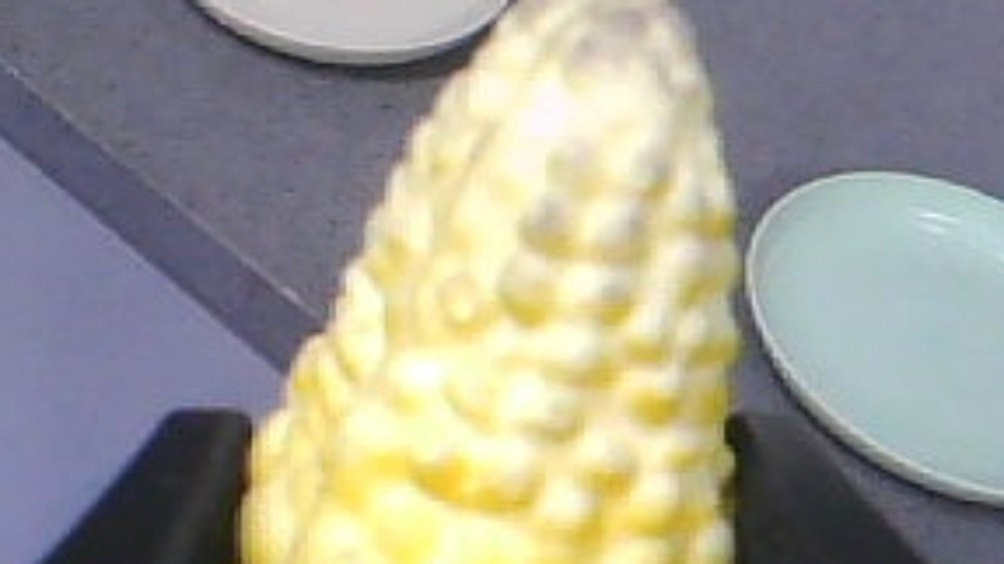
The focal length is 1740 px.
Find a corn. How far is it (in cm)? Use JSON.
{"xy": [484, 513], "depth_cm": 10.0}
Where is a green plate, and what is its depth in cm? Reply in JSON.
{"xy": [935, 324], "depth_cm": 81.9}
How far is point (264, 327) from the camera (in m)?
0.787
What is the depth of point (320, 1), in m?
0.923
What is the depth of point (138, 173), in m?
0.807
